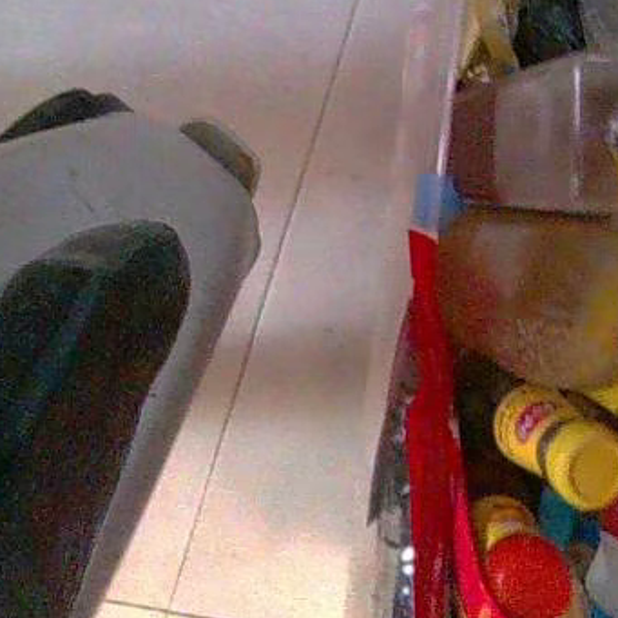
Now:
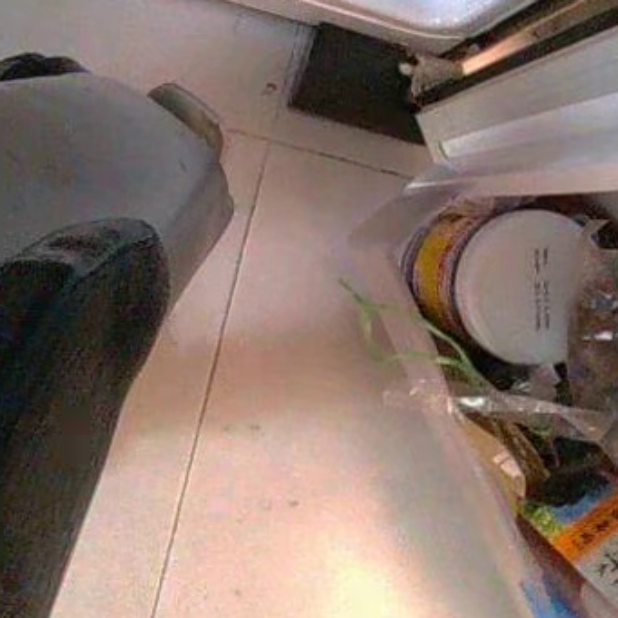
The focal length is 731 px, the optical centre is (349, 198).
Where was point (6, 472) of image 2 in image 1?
on the gripper
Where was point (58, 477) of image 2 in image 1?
on the gripper
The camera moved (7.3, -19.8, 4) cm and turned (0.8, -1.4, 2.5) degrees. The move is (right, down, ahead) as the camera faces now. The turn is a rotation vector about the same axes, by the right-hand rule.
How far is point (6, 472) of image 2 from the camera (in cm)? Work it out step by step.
Match in image 1: it moves with the camera, so can't triangulate
Depth by eye ≈ 6.1 cm
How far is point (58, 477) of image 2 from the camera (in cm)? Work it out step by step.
Match in image 1: it moves with the camera, so can't triangulate
Depth by eye ≈ 7.3 cm
